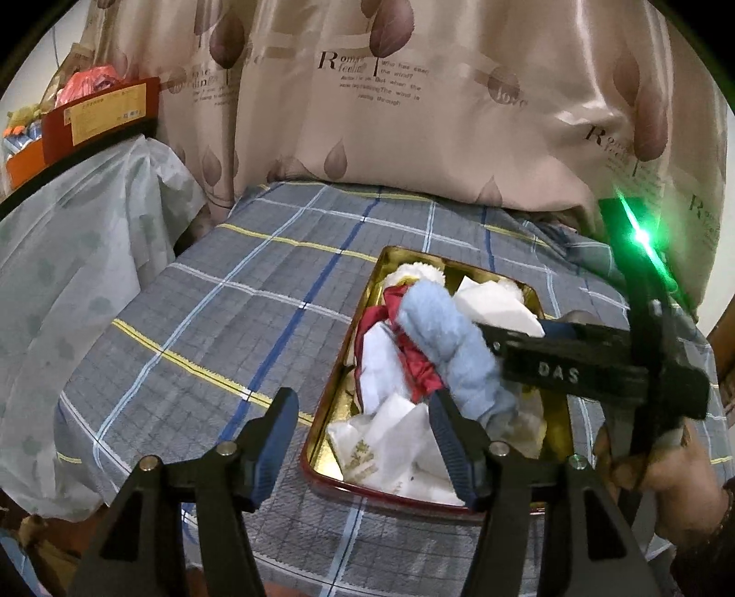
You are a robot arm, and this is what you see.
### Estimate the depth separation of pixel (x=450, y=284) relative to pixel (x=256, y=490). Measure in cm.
~22.9 cm

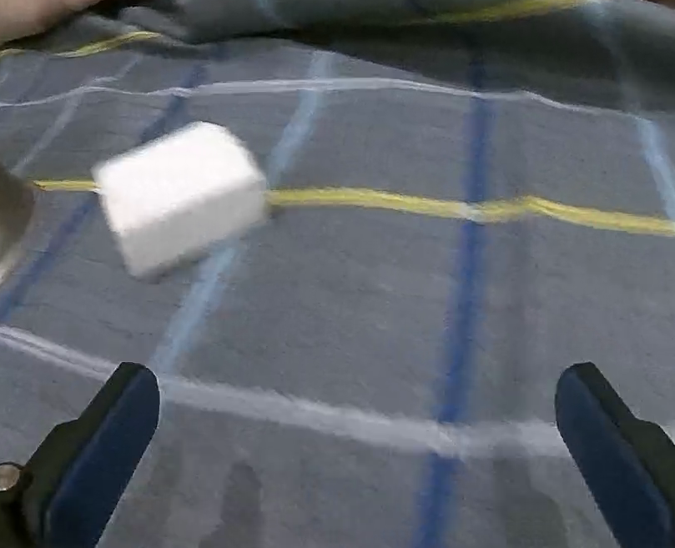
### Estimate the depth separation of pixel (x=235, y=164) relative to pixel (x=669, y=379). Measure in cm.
~6.9 cm

